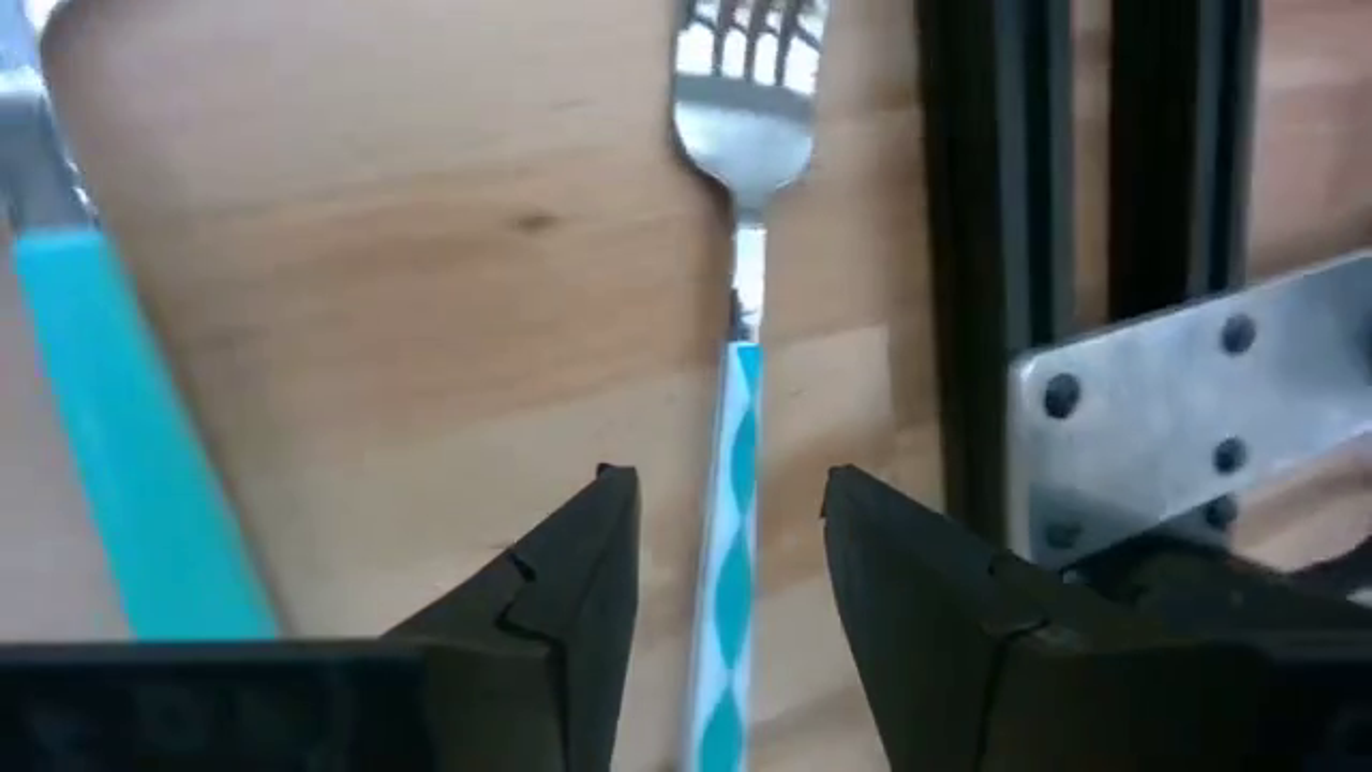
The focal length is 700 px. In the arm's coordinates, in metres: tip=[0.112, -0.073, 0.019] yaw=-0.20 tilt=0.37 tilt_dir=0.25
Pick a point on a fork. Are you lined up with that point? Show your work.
Fork: pixel (729, 429)
Going straight down, the gripper lands at: (678, 445)
Gap right in the picture: about 0.010 m
Gap up in the picture: about 0.003 m
Picture right, in the arm's axes = (cos(yaw), sin(yaw)) = (cos(-0.20), sin(-0.20)) = (0.980, -0.199)
Picture up, in the arm's axes = (-sin(yaw), cos(yaw)) = (0.199, 0.980)
Move = gap right * picture right + gap up * picture up = 0.010 * (0.980, -0.199) + 0.003 * (0.199, 0.980) = (0.010, 0.001) m
Goal = tip + move = (0.112, -0.073) + (0.010, 0.001) = (0.122, -0.072) m
Length of the move = sqrt(0.010^2 + 0.001^2) = 0.010 m
Lined up (within 0.02 m)? 0.010 < 0.02, so yes
